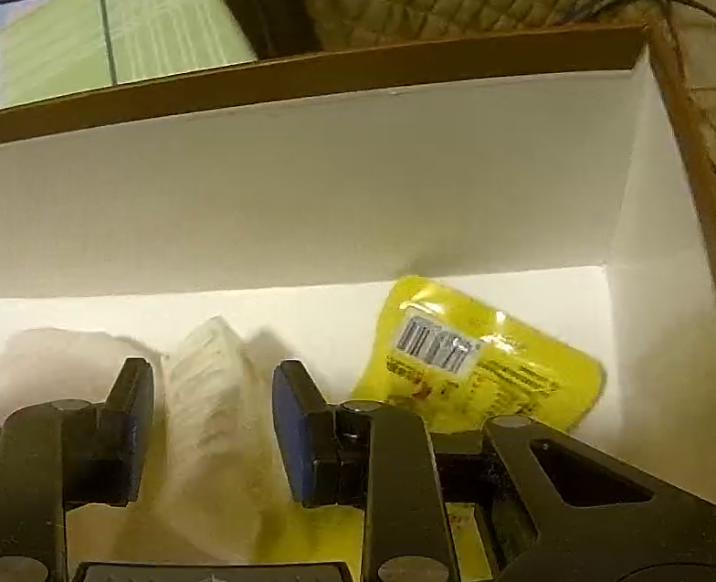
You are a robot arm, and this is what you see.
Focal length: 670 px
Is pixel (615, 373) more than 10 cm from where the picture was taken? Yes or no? yes
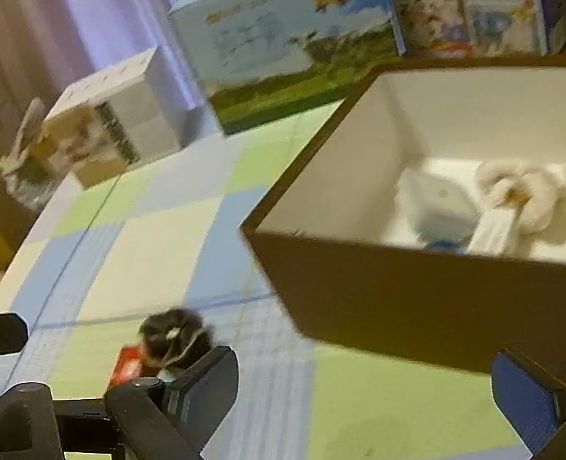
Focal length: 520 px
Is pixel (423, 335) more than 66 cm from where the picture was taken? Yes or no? no
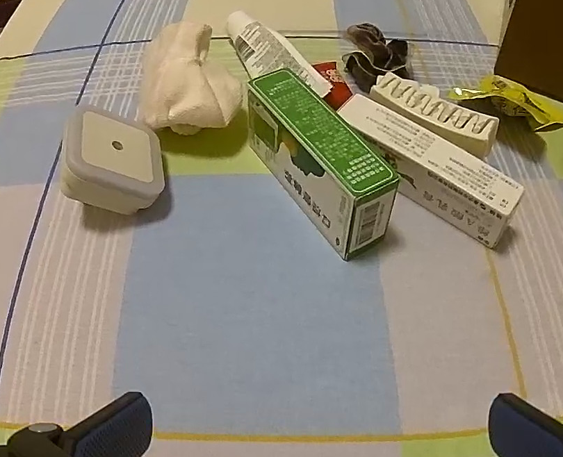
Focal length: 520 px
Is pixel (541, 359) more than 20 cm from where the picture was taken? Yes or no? yes
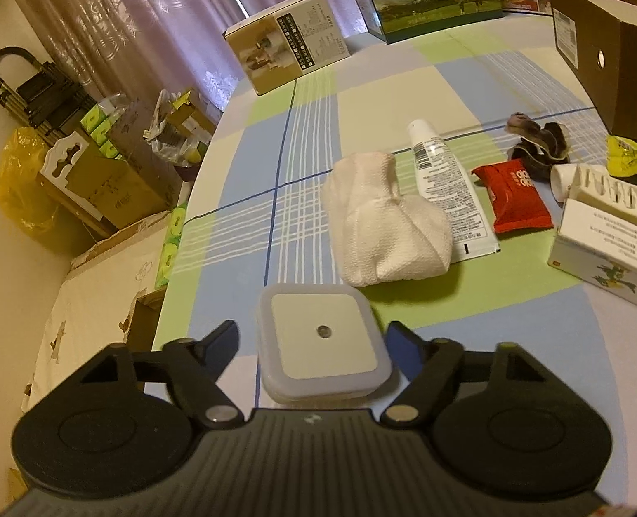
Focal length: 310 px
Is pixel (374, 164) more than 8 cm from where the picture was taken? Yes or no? yes
